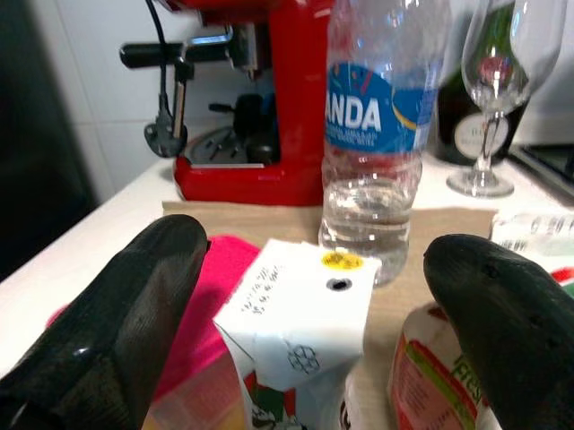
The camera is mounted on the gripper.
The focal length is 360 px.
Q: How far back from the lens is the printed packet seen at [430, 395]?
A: About 0.127 metres.
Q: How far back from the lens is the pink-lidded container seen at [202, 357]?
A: About 0.123 metres.
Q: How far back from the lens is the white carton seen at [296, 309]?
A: About 0.096 metres.
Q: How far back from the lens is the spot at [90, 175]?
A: About 0.632 metres.
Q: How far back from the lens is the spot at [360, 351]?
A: About 0.086 metres.
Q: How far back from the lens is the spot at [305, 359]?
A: About 0.088 metres.
